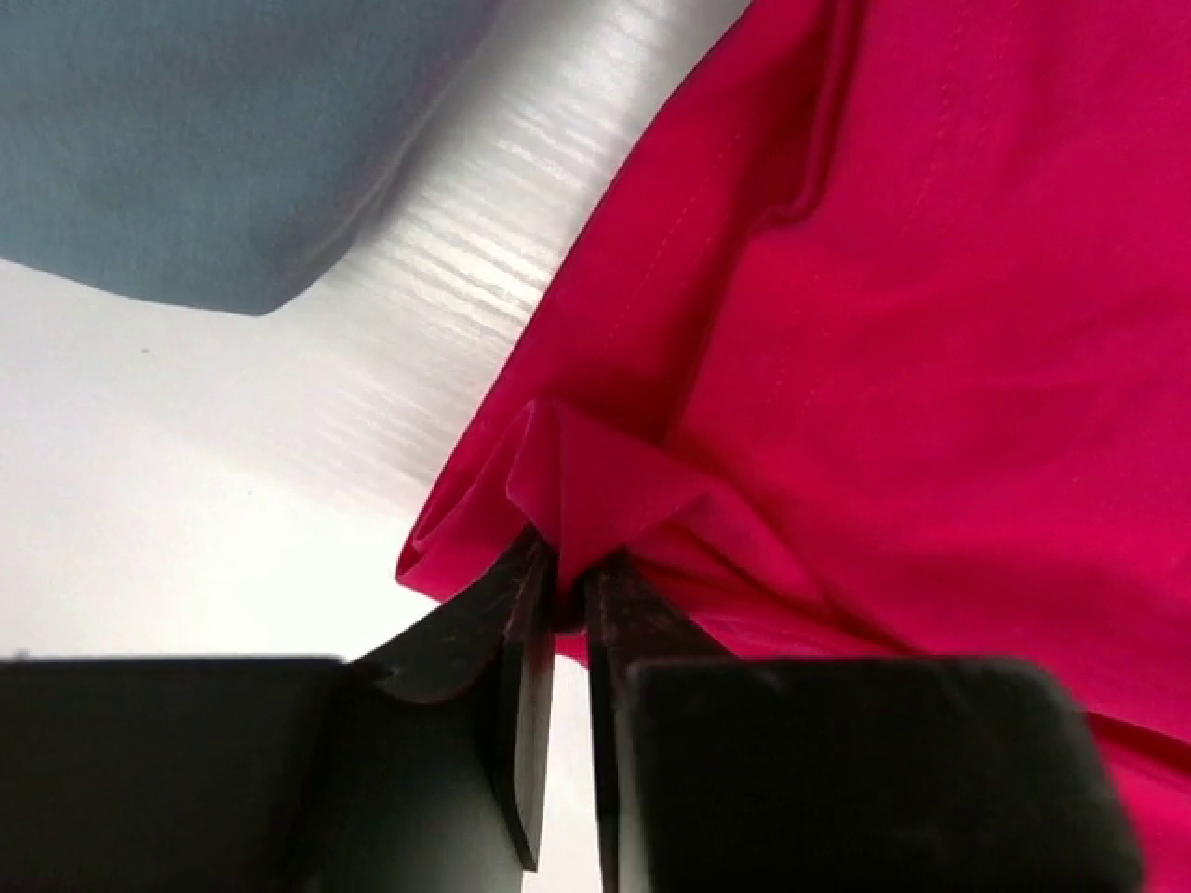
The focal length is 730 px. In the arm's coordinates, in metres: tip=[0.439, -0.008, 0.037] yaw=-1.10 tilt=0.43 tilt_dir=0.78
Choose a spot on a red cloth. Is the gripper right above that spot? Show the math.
Red cloth: pixel (596, 493)
Where the gripper would land: (586, 489)
Offset right in the image ≈ 0.007 m
Offset up in the image ≈ 0.018 m
Image right, in the arm's axes = (cos(yaw), sin(yaw)) = (cos(-1.10), sin(-1.10)) = (0.454, -0.891)
Image up, in the arm's axes = (-sin(yaw), cos(yaw)) = (0.891, 0.454)
Move = offset right × image right + offset up × image up = 0.007 × (0.454, -0.891) + 0.018 × (0.891, 0.454) = (0.019, 0.002) m
Target = tip + move = (0.439, -0.008) + (0.019, 0.002) = (0.458, -0.006) m
Distance to move = √(0.019² + 0.002²) = 0.019 m
Lined up (within 0.02 m)? 0.019 < 0.02, so yes
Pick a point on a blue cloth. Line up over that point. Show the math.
Blue cloth: pixel (205, 131)
Where the gripper would land: (586, 489)
Offset right in the image ≈ -0.047 m
Offset up in the image ≈ 0.078 m
Image right, in the arm's axes = (cos(yaw), sin(yaw)) = (cos(-1.10), sin(-1.10)) = (0.454, -0.891)
Image up, in the arm's axes = (-sin(yaw), cos(yaw)) = (0.891, 0.454)
Move = offset right × image right + offset up × image up = -0.047 × (0.454, -0.891) + 0.078 × (0.891, 0.454) = (0.048, 0.077) m
Target = tip + move = (0.439, -0.008) + (0.048, 0.077) = (0.487, 0.069) m
Distance to move = √(0.048² + 0.077²) = 0.091 m
Already lined up (within 0.02 m)? 0.091 ≥ 0.02, so no
